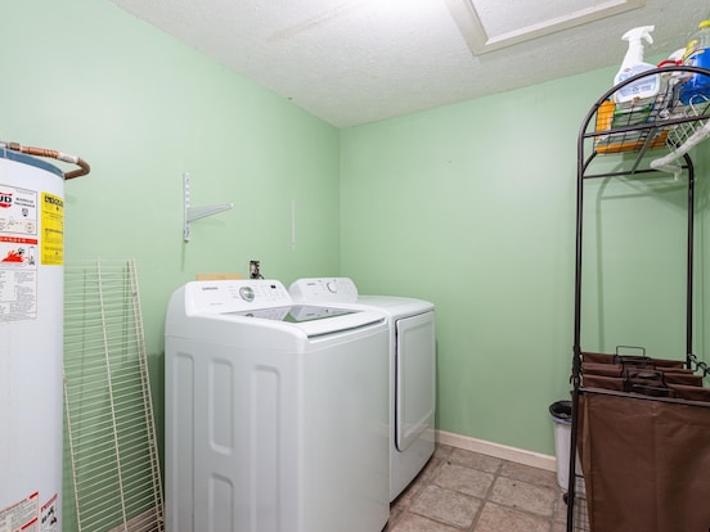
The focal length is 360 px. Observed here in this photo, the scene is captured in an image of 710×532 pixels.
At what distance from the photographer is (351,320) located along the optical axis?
1.50 metres

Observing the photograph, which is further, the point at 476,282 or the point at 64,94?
the point at 476,282

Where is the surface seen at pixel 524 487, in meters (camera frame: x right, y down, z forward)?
(0.94, 1.25, 2.08)

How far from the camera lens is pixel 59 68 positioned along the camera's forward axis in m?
1.35

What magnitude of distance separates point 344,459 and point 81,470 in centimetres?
104

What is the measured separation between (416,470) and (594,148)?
6.55 feet

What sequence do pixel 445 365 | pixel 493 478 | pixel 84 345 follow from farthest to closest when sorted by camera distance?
pixel 445 365
pixel 493 478
pixel 84 345

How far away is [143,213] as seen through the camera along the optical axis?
1620mm

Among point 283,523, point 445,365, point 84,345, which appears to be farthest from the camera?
point 445,365

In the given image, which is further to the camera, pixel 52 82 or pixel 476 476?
pixel 476 476

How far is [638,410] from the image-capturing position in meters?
1.25

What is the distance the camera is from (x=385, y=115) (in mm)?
2745

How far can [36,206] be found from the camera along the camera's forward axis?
887 millimetres

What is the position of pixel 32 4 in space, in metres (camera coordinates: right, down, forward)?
(-1.17, -0.94, 1.27)

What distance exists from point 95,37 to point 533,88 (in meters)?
2.34

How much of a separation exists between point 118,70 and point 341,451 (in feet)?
6.04

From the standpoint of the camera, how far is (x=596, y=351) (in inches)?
85.2

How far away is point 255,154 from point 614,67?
2.10 m

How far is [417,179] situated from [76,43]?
6.70 feet

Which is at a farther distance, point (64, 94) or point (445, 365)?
point (445, 365)

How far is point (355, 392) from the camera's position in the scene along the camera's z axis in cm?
146

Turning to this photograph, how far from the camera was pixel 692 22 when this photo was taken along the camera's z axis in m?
1.76

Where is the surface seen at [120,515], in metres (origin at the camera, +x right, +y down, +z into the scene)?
(-1.01, 1.07, 1.51)
